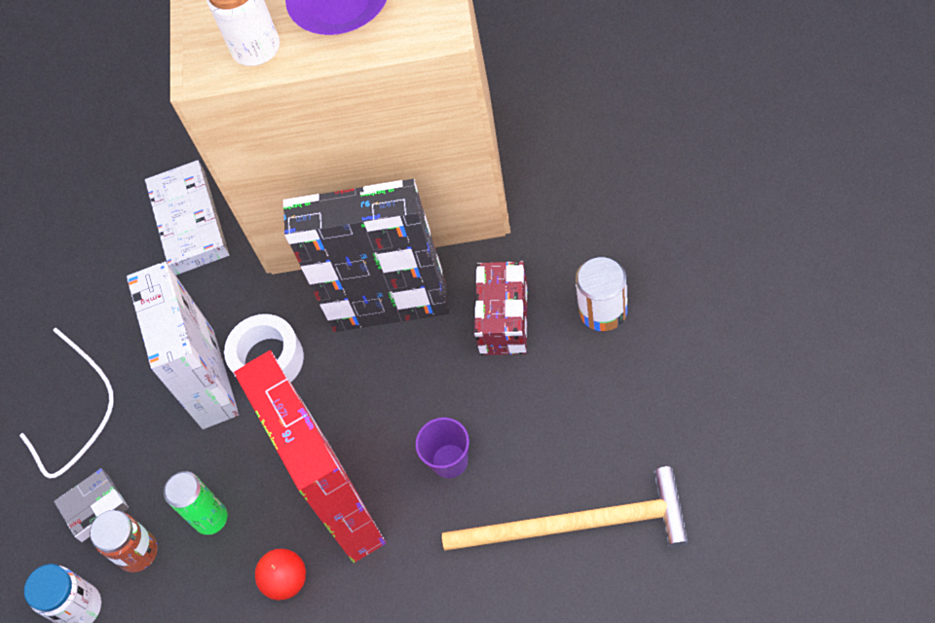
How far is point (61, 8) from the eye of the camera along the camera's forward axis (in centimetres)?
237.7

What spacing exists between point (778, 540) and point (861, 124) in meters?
0.718

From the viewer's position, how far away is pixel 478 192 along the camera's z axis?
1898 mm

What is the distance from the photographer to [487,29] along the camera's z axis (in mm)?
2218

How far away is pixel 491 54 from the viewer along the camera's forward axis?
2.192 metres

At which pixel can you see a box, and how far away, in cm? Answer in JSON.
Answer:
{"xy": [309, 457], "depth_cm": 153.8}

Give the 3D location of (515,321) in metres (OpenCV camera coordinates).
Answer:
(0.072, 0.015, 1.857)

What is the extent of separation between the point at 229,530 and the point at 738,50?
1153mm

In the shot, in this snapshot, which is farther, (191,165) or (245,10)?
(191,165)

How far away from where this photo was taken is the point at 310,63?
64.33 inches

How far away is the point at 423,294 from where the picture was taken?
1899 mm

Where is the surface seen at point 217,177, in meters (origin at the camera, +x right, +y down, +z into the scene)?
(-0.359, -0.192, 1.796)

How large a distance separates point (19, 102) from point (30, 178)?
17.7cm

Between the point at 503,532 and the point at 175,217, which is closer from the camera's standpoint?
the point at 503,532

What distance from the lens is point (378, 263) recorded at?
5.919 ft

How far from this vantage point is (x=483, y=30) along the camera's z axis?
221.8 centimetres

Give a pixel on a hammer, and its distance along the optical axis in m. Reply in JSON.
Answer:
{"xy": [585, 520], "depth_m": 1.757}

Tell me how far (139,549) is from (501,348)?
60.3 centimetres

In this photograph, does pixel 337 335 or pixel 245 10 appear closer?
pixel 245 10
